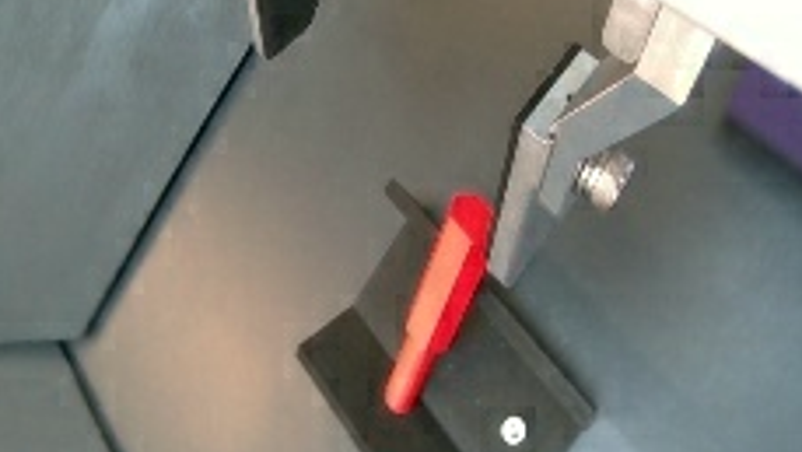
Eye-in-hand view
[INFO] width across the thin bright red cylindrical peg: 2.0 cm
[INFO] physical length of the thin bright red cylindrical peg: 9.8 cm
